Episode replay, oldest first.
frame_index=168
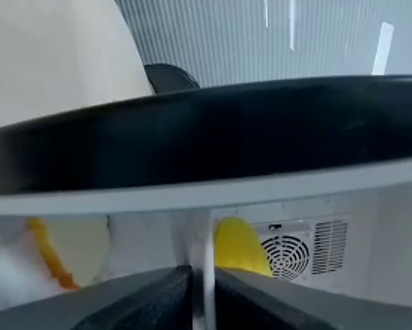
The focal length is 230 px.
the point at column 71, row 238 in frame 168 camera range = 0.205 m
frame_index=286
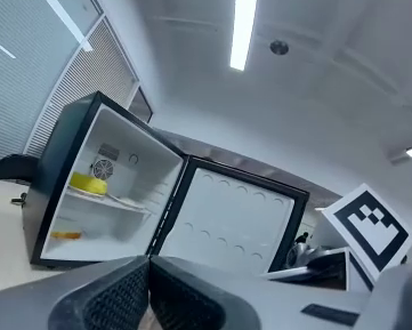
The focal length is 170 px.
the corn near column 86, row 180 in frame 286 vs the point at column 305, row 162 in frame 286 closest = the corn near column 86, row 180 in frame 286
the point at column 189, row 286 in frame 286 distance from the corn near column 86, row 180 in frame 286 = 0.460 m
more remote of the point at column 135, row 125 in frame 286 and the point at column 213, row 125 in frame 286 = the point at column 213, row 125 in frame 286
